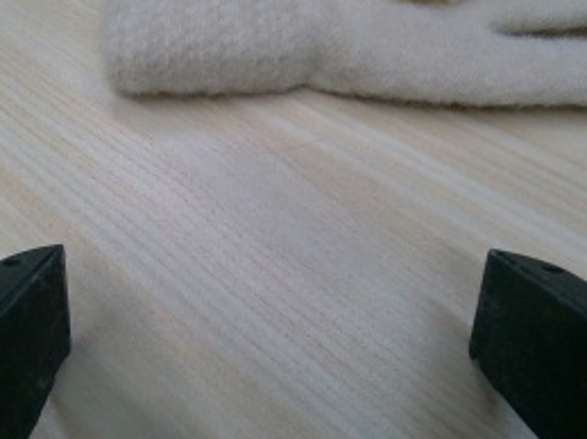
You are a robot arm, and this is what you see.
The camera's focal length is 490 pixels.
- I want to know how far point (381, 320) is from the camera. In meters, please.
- 0.108 meters.
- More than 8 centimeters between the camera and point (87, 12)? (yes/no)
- Yes.
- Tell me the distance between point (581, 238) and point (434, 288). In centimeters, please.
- 3.9 centimeters.
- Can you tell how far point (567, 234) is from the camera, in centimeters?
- 12.6 centimeters.
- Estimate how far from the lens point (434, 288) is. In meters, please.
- 0.114 meters.
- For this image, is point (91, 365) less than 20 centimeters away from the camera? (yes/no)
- Yes.
